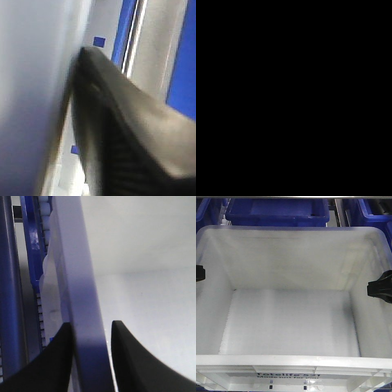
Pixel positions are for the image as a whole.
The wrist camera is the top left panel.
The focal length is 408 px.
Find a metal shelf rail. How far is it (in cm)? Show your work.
Position in the image: (161, 14)
Edges: (142, 3), (184, 12)
Size in the image = √((184 − 142)² + (12 − 3)²) = 43 px
Physical size ≈ 2.9 cm
Distance from the camera = focal length × physical size / size in the image = 408 × 2.9 / 43 = 27.5 cm
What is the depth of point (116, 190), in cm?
8.3
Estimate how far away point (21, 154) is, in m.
0.09
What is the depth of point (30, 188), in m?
0.09
